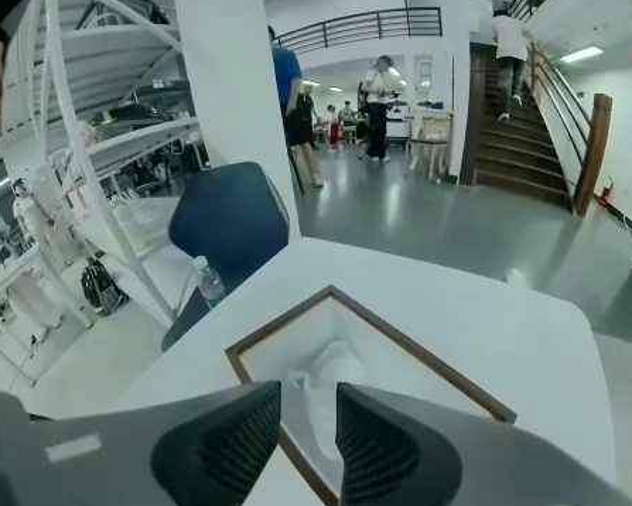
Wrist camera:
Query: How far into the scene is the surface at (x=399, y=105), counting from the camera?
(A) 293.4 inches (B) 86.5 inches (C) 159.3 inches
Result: C
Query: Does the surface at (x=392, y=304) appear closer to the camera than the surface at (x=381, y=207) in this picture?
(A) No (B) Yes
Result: B
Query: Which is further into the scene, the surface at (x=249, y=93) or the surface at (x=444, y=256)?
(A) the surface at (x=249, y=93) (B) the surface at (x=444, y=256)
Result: B
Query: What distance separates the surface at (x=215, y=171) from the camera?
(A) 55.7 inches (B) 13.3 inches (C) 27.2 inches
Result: C
